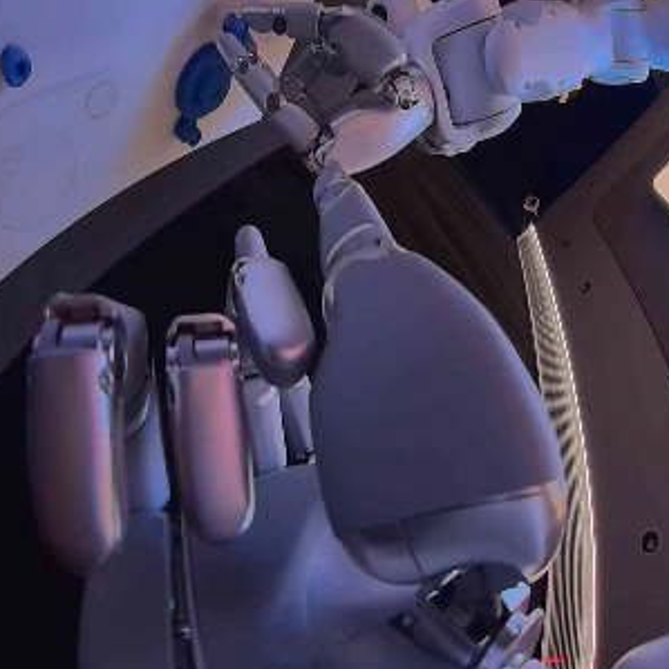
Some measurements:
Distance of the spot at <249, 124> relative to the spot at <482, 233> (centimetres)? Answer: 216.9 centimeters.
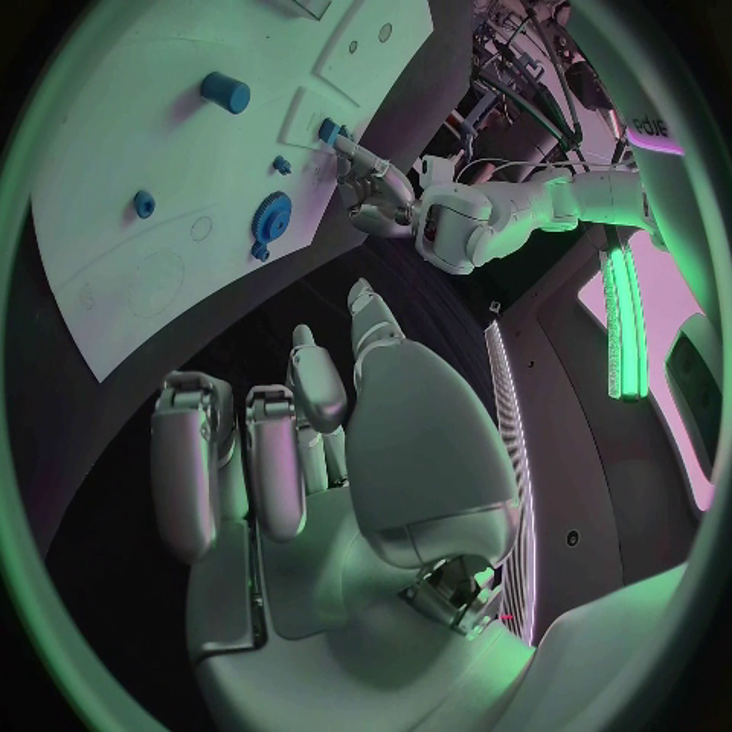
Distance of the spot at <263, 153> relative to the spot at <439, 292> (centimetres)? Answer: 223.9 centimeters.
